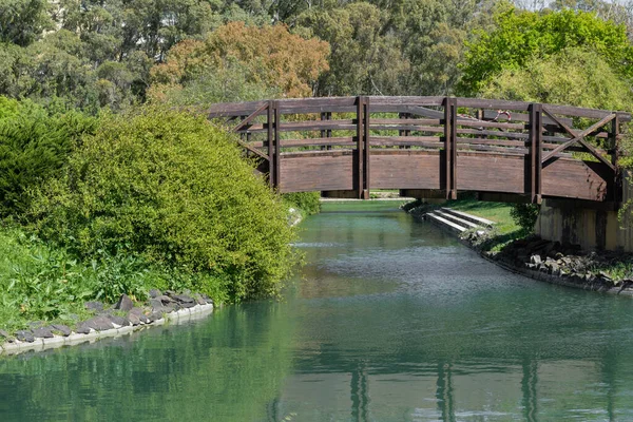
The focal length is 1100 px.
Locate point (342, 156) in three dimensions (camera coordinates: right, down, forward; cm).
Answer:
(63, -132, 2670)

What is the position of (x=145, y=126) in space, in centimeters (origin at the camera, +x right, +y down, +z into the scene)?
(-379, -188, 2427)

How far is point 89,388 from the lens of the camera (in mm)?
16906

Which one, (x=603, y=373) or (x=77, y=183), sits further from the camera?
(x=77, y=183)

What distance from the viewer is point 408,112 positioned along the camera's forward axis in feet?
85.7

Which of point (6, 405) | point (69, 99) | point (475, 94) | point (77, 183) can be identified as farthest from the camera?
point (69, 99)

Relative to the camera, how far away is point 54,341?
64.9ft

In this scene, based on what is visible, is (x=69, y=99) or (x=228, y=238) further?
(x=69, y=99)

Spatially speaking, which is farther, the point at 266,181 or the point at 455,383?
the point at 266,181

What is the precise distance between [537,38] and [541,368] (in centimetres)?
3903

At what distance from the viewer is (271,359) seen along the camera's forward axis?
19297mm

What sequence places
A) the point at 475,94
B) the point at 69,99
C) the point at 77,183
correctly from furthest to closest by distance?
the point at 69,99 → the point at 475,94 → the point at 77,183

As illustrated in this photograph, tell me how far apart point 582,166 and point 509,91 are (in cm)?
1742

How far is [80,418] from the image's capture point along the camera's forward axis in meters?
15.1

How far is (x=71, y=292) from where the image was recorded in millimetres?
21688

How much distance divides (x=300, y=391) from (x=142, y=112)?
10.9 metres

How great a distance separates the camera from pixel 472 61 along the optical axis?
59.4m

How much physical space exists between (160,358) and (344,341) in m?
3.69

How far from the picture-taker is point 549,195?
1115 inches

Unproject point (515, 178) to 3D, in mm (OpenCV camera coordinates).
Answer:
(5049, -817, 27859)

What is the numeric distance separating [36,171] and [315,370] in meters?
9.45

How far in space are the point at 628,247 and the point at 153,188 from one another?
1302 cm

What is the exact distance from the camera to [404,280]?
30.6 metres
